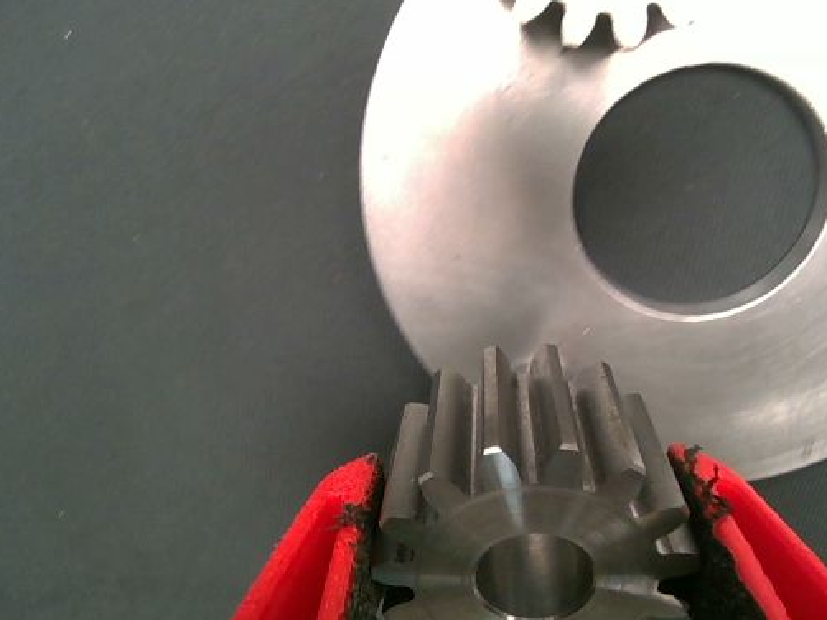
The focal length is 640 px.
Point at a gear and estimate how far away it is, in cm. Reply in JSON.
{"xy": [534, 516], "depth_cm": 7.7}
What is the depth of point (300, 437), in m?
0.163
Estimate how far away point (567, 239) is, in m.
0.130
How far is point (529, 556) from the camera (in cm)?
8.3
